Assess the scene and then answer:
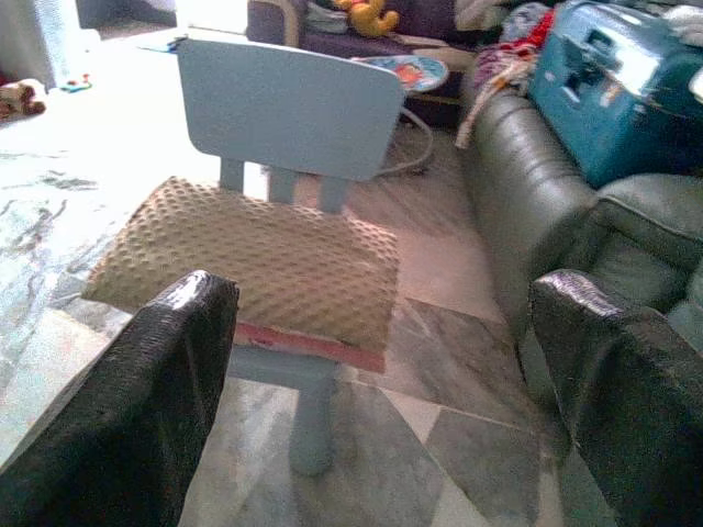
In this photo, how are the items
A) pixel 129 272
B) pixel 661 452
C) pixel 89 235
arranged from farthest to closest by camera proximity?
pixel 89 235 → pixel 129 272 → pixel 661 452

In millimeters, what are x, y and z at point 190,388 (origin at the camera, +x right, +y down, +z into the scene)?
(-28, 22, 76)

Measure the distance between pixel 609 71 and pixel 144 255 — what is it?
940mm

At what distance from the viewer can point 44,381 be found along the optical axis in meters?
0.929

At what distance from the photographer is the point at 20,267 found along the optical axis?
115.9 cm

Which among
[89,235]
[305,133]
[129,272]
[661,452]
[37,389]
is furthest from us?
[89,235]

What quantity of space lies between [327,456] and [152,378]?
33.95 inches

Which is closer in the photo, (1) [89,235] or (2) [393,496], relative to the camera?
(2) [393,496]

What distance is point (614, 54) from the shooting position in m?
0.909

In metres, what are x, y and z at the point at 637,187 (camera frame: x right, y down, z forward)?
(0.470, -0.122, 0.742)

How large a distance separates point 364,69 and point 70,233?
1.037m

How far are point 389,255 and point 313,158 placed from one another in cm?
21.8

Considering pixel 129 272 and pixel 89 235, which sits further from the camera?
pixel 89 235

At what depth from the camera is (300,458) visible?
2.749 feet

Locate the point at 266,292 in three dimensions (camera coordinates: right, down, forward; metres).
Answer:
(-0.126, 0.046, 0.634)

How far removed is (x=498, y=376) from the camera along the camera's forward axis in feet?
3.595

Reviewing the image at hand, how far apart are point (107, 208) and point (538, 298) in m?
1.539

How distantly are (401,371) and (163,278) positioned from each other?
0.628 m

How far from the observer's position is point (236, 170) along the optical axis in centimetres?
81.0

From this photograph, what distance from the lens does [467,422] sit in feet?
3.240

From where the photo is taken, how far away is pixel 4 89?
1.743 metres

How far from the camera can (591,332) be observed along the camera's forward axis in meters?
0.081

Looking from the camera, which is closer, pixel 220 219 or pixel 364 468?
pixel 220 219
